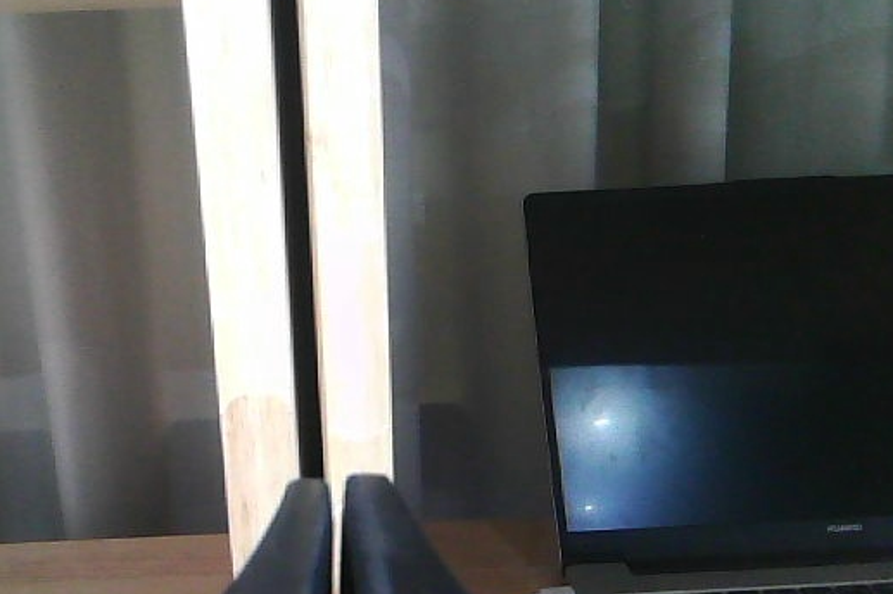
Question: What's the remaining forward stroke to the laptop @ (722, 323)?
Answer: 340 millimeters

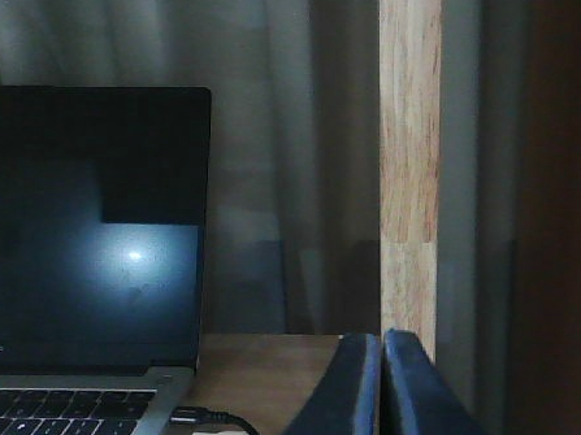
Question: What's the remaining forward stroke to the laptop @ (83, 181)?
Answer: 371 millimeters

